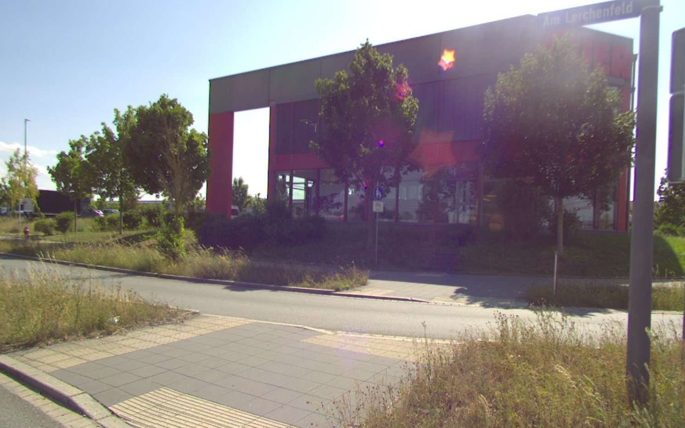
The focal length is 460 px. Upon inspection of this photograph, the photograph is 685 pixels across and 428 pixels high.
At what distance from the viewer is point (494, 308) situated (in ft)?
31.9

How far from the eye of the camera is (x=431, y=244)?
2095cm

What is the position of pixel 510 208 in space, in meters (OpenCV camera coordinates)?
(7.62, -0.21, 20.66)

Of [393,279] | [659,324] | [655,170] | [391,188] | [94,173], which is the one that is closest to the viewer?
[655,170]

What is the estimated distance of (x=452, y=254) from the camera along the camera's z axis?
59.4ft

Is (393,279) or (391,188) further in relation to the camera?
(391,188)

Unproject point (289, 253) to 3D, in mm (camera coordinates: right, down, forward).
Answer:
(-2475, 1787, 21266)

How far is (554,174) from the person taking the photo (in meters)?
15.3

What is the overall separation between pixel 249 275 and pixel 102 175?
20125 mm

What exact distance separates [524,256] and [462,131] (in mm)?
9325

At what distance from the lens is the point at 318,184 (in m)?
29.9

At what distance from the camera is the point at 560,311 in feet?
30.6

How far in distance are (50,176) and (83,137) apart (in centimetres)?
524

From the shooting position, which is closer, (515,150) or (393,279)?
(393,279)

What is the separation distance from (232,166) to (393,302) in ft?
86.9

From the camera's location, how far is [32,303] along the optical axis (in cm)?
621

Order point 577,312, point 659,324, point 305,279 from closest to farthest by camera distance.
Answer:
point 659,324 < point 577,312 < point 305,279

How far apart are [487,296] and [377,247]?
9909mm

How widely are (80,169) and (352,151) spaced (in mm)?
17774

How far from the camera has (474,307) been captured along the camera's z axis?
1003 centimetres

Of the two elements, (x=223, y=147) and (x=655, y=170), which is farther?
(x=223, y=147)

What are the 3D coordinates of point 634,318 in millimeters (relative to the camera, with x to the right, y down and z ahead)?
(5571, 1931, 8654)

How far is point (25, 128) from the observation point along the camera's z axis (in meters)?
48.7
